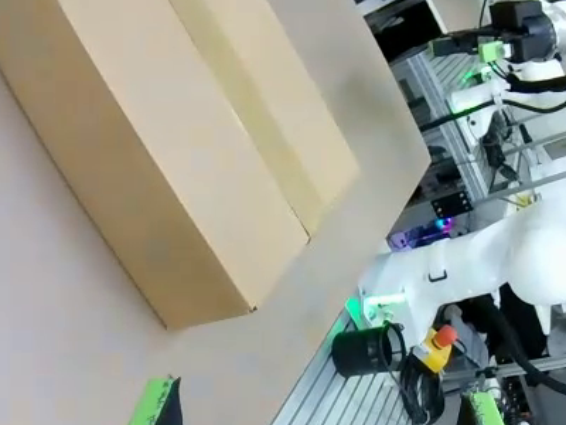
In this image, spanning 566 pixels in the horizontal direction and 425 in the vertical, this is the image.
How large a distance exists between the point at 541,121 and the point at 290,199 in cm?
220.9

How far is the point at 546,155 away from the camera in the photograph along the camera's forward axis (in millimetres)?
2138

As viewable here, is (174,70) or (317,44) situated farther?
(317,44)

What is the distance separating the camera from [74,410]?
336 mm

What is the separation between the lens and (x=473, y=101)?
1.725 m

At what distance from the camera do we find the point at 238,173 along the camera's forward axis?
398 millimetres

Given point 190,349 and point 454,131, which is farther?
point 454,131

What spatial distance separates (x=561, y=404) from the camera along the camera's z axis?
2.647m

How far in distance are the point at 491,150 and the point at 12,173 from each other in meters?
1.852

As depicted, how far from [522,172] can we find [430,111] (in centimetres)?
56.0

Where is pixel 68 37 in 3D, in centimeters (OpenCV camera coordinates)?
(-14.4, -12.1, 31.6)

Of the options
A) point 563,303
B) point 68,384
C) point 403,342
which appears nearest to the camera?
point 68,384

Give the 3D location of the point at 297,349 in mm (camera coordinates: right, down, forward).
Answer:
(17, 150, 552)

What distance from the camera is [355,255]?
699mm

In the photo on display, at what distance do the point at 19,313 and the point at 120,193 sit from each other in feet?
0.379

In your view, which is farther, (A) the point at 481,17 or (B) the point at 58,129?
(A) the point at 481,17

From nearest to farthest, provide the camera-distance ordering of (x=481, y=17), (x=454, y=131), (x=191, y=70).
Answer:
1. (x=191, y=70)
2. (x=454, y=131)
3. (x=481, y=17)

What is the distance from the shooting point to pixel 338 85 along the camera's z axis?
80.2cm

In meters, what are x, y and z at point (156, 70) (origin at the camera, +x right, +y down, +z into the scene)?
(-0.092, -0.106, 0.362)

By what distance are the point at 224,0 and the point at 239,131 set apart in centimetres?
14.0

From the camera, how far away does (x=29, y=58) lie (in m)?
0.344

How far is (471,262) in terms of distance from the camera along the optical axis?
80.5 centimetres

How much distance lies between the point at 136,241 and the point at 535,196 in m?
1.744
